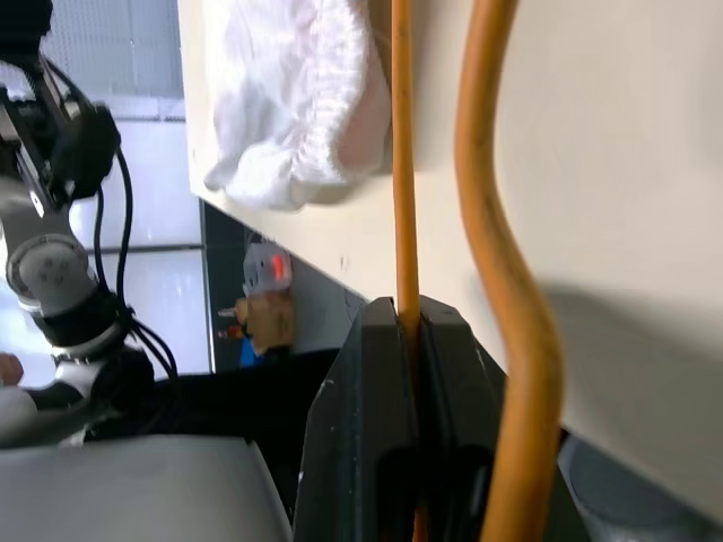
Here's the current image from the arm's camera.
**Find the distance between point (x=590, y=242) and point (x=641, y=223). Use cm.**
1.1 cm

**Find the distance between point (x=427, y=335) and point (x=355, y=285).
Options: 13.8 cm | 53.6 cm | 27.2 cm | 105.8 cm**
13.8 cm

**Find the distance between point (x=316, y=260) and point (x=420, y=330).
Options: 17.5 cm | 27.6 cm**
17.5 cm

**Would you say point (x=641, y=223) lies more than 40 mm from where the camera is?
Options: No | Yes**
Yes

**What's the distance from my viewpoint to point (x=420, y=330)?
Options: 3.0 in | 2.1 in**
3.0 in

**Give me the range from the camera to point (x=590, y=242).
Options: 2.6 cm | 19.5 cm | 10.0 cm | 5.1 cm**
10.0 cm

